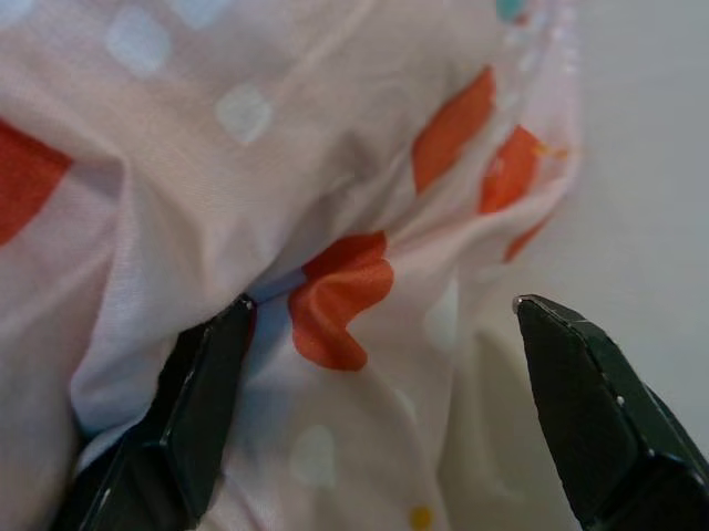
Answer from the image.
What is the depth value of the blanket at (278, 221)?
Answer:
8.9 centimetres
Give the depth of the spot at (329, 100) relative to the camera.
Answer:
8.4 centimetres
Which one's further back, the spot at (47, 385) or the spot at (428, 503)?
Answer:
The spot at (428, 503)
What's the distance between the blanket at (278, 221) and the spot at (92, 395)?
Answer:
4.4 centimetres
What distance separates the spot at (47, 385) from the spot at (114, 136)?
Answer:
4.0 centimetres
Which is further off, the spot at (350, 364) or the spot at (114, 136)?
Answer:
The spot at (350, 364)
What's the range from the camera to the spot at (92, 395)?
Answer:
7.1 centimetres
